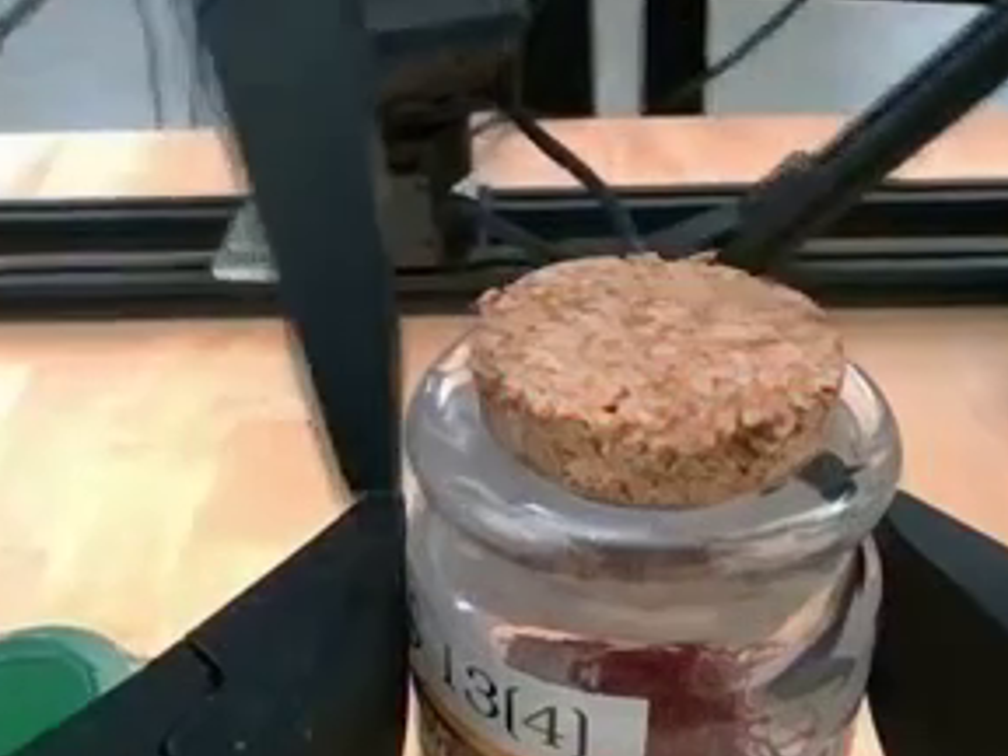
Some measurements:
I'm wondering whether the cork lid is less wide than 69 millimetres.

yes

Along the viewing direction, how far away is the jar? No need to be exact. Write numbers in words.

eighty-eight millimetres

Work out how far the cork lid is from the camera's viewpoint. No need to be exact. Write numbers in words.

ninety-one millimetres

